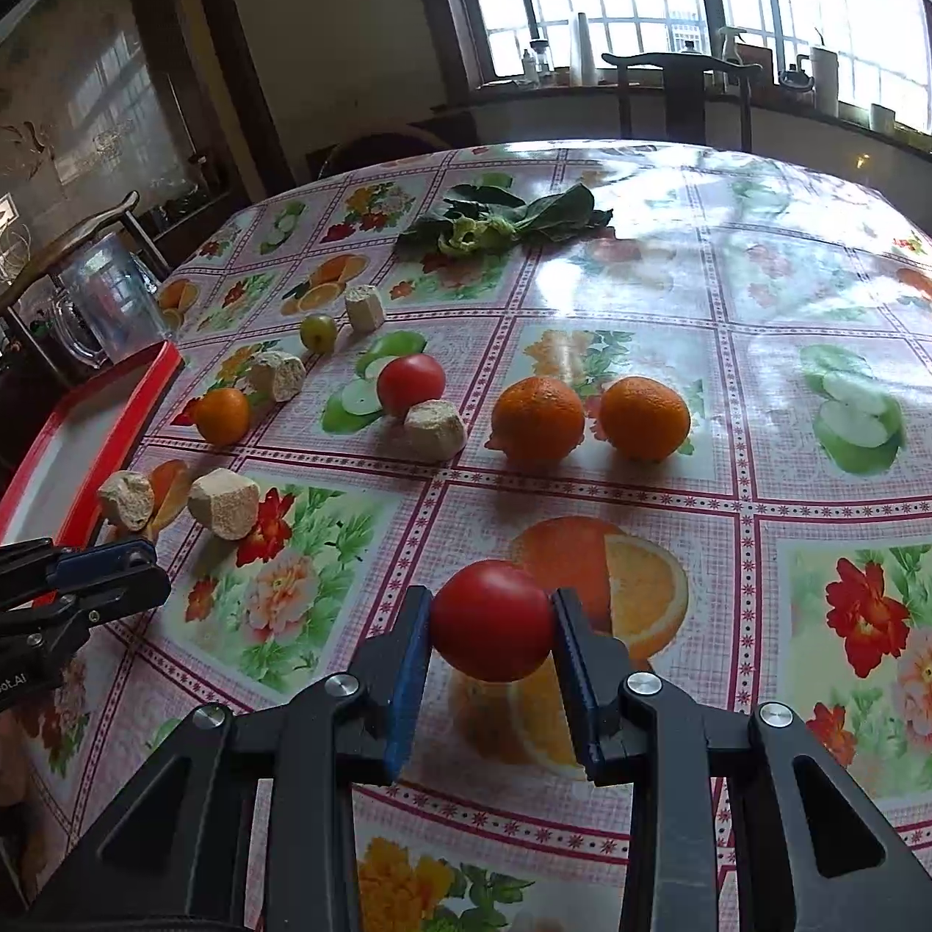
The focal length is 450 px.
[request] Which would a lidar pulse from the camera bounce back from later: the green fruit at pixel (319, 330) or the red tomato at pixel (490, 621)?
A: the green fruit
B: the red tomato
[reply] A: the green fruit
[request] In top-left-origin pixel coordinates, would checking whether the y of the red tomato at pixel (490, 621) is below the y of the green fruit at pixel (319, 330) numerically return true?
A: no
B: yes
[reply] A: no
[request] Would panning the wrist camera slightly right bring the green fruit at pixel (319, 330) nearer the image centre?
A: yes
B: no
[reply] B: no
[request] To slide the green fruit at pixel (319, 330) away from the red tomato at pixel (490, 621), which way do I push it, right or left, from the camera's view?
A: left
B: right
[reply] A: left
